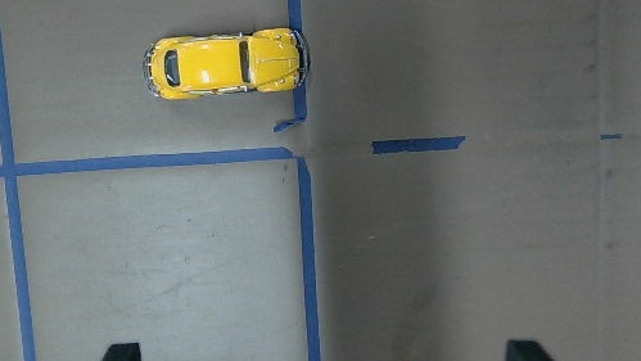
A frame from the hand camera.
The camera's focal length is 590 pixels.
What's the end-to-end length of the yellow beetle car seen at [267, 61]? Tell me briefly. 12.8cm end to end.
